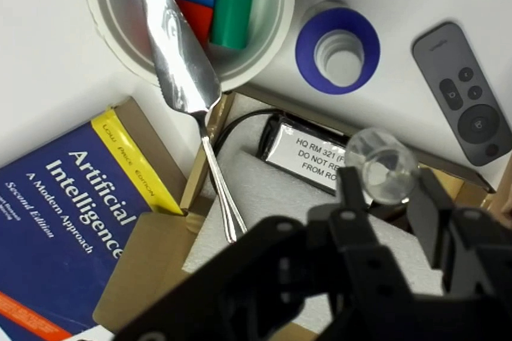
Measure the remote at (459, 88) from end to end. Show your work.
Real size ≈ 14.0 cm
Edges: (431, 30), (495, 159)
Size in pixels = √((495 - 431)² + (159 - 30)²) = 144 px
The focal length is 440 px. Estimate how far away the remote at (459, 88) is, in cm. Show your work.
Distance from the camera = focal length × real size / size in pixels = 440 × 14.0 / 144 = 42.8 cm
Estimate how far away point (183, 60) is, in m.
0.334
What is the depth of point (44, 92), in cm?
41.0
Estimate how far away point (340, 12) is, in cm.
25.5
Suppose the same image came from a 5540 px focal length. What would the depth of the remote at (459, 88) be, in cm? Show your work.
Distance from the camera = focal length × real size / size in pixels = 5540 × 14.0 / 144 = 538.6 cm
